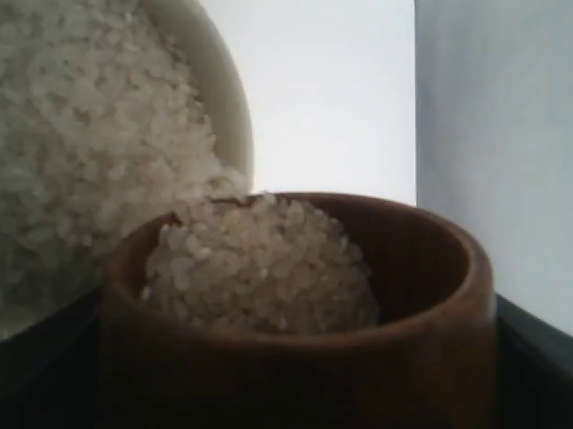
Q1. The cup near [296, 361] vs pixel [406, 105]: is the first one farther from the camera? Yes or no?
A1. no

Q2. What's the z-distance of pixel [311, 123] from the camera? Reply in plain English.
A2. As far as I can tell, pixel [311, 123] is 25 centimeters from the camera.

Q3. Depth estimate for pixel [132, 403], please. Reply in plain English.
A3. Pixel [132, 403] is at a depth of 7 centimeters.

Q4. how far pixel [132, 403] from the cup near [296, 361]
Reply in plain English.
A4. distance from pixel [132, 403] to the cup near [296, 361] is roughly 3 centimeters

